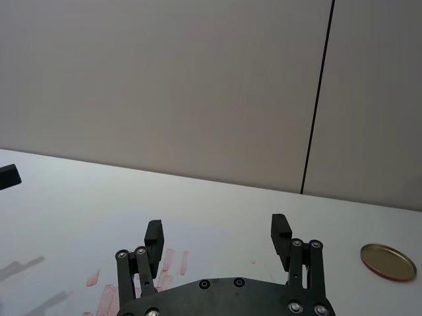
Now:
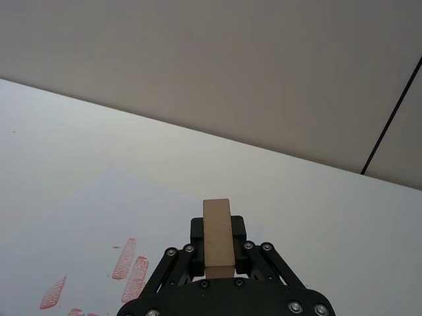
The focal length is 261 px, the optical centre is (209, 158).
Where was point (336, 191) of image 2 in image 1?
[281, 206]
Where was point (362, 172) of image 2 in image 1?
[301, 192]
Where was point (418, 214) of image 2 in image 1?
[336, 215]
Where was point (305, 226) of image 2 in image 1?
[257, 229]
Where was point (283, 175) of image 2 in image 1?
[243, 199]
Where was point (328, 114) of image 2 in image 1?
[268, 154]
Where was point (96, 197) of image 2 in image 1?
[111, 225]
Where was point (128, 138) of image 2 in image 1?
[129, 185]
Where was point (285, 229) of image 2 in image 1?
[243, 232]
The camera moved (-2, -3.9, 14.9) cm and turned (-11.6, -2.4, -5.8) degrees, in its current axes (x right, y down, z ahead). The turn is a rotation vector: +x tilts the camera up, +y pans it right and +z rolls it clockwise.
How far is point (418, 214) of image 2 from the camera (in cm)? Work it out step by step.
Same point in image 1: (336, 215)
Lens distortion: small
Corrected for the turn = (336, 215) rotated by (11.6, 2.4, 5.8) degrees = (342, 175)
Disparity in x = 342 - 418 = -76 px
Pixels from centre = 342 - 209 = 133 px
Depth = (focal length · move right - pixels from centre · move ahead) / disparity = (261 · (-2) - 133 · 14.9) / (-76) = (-522 - 1981.7) / (-76) = -2503.7 / (-76) = 32.9 cm
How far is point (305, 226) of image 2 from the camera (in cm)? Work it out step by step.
Same point in image 1: (257, 229)
Lens distortion: small
Corrected for the turn = (257, 229) rotated by (11.6, 2.4, 5.8) degrees = (262, 180)
Disparity in y = 180 - 226 = -46 px
Pixels from centre = 180 - 158 = 22 px
Depth = (focal length · move down - pixels from centre · move ahead) / disparity = (261 · (-3.9) - 22 · 14.9) / (-46) = (-1017.9 - 327.8) / (-46) = -1345.7 / (-46) = 29.3 cm
